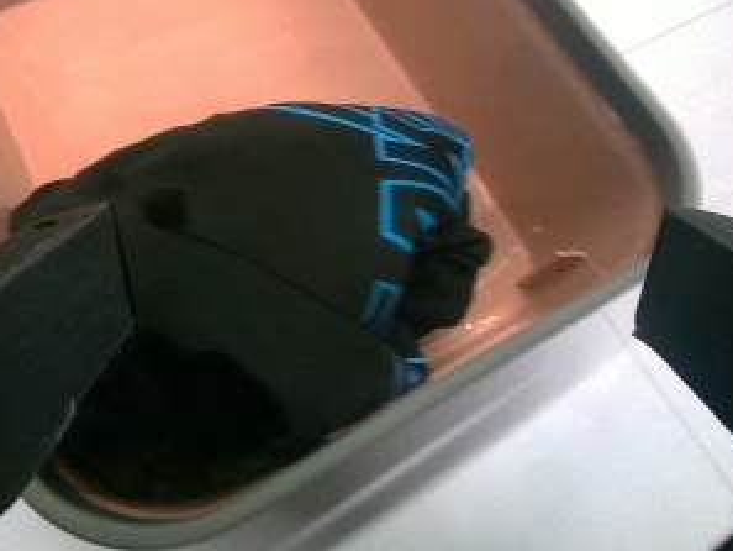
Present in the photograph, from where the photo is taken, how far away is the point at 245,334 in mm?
107

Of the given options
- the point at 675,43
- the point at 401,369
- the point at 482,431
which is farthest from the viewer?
the point at 675,43

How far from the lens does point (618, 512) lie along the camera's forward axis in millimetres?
205

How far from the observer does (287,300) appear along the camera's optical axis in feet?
0.369

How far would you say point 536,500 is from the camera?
0.203 meters

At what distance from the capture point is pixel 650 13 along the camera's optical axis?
0.296 metres

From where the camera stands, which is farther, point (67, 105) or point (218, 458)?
point (67, 105)

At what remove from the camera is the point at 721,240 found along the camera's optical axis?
0.075 meters

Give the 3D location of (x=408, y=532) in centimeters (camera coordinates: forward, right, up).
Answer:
(19.3, 1.5, -9.2)

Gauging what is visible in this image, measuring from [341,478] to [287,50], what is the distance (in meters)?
0.194

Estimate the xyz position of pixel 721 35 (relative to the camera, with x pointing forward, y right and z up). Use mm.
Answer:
(298, 194, 131)

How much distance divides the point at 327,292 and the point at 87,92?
0.184m

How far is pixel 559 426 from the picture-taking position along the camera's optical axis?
0.701 ft

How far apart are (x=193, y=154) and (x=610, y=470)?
0.625 feet

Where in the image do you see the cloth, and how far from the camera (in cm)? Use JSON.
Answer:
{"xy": [317, 238], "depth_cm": 12.5}

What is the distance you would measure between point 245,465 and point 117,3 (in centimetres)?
23.8

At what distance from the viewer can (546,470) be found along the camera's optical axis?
207 mm

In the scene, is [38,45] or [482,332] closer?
[482,332]
